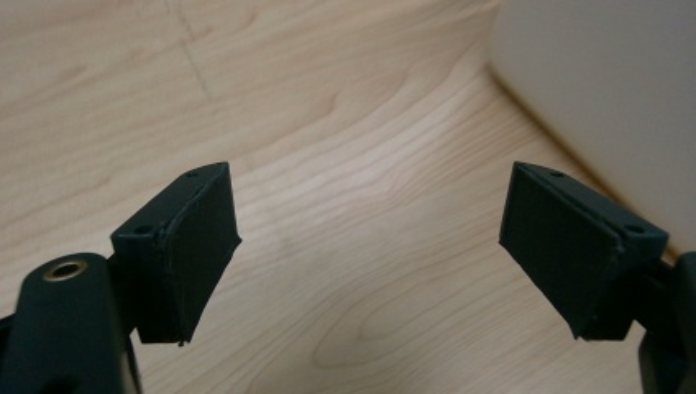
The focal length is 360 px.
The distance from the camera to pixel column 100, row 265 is 6.7 cm.
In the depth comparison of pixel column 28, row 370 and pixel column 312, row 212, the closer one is pixel column 28, row 370.
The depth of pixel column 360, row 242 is 17.3 cm.
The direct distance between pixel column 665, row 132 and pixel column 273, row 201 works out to 17.6 cm.
